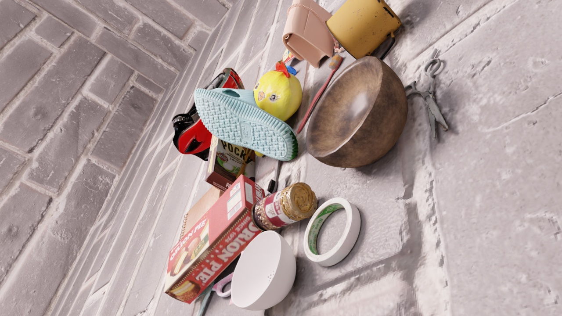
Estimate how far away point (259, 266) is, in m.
0.552
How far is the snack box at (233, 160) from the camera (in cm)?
88.3
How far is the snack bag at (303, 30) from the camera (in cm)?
104.5
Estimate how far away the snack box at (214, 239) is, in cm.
75.1
